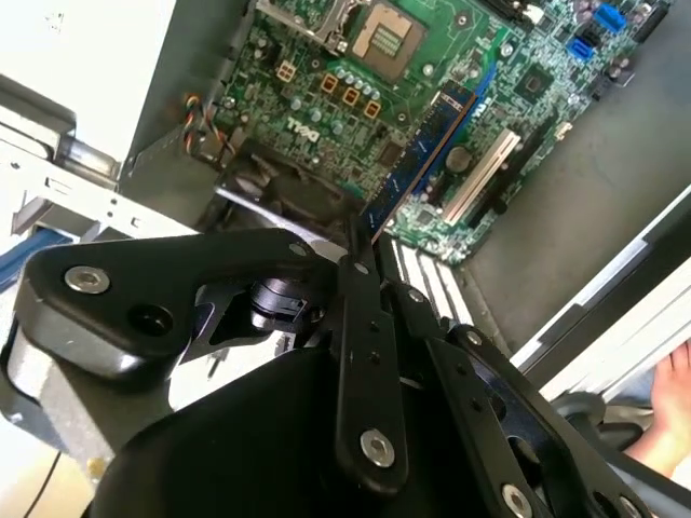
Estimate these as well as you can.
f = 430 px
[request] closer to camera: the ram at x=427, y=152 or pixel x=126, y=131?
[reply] Going with the ram at x=427, y=152.
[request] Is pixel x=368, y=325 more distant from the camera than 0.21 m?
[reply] No.
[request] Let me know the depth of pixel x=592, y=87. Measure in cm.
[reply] About 31.4 cm from the camera.
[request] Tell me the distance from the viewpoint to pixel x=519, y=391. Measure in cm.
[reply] Somewhere near 10.1 cm.
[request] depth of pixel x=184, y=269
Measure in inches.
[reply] 3.3 in.
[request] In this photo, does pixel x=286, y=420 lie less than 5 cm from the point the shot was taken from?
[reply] No.
